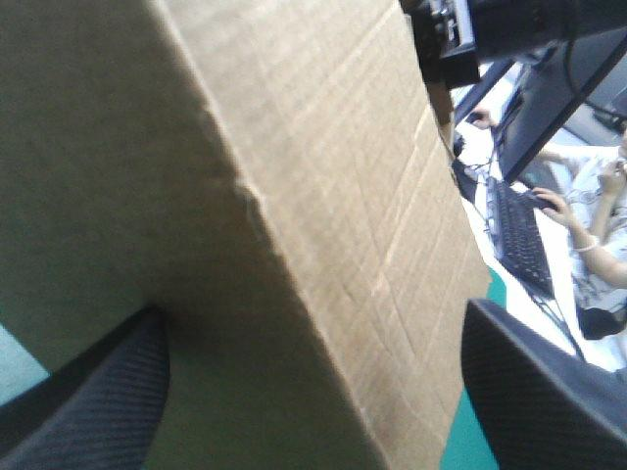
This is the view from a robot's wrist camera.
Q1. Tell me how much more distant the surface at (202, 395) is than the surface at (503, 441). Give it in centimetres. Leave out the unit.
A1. 3.4

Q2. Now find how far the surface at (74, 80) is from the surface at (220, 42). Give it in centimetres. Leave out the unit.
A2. 2.8

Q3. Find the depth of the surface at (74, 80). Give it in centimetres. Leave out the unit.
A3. 9.1

